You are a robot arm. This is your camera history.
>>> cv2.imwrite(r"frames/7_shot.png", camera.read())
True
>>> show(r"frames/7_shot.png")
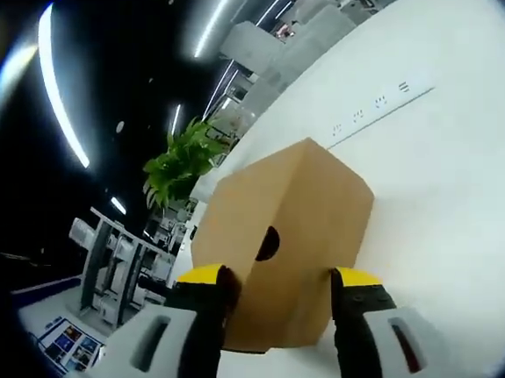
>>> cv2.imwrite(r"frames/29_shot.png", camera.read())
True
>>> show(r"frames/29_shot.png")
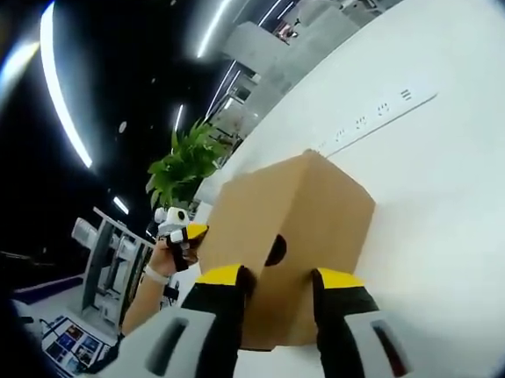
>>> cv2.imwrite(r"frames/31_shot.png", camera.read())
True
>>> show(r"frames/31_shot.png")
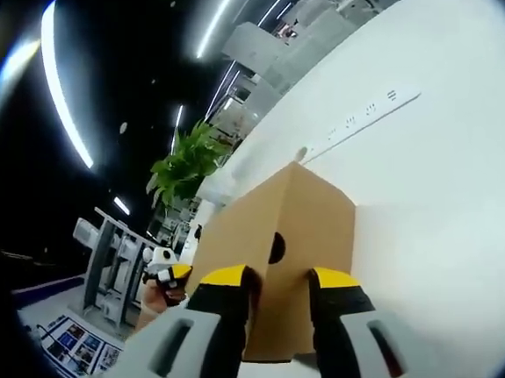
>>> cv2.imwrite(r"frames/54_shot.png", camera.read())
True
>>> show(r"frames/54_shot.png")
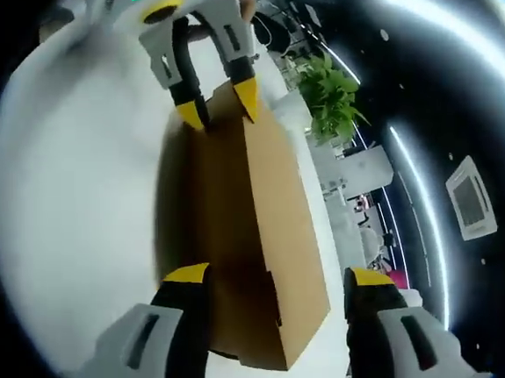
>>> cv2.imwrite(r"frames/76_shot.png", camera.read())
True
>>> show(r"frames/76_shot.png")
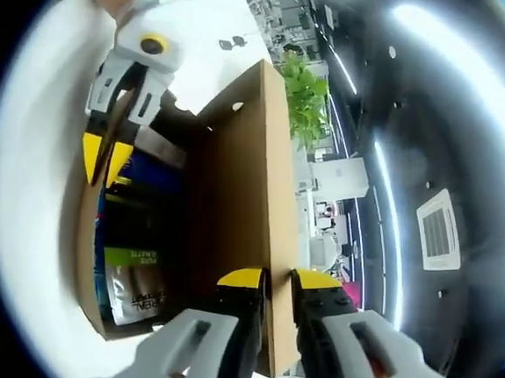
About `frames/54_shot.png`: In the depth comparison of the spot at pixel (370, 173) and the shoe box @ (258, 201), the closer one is the shoe box @ (258, 201).
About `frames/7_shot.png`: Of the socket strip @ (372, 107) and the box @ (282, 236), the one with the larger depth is the socket strip.
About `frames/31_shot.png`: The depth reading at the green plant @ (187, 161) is 0.64 m.
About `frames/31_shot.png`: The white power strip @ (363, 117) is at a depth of 0.23 m.
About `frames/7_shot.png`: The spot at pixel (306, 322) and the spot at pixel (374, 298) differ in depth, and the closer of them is the spot at pixel (374, 298).
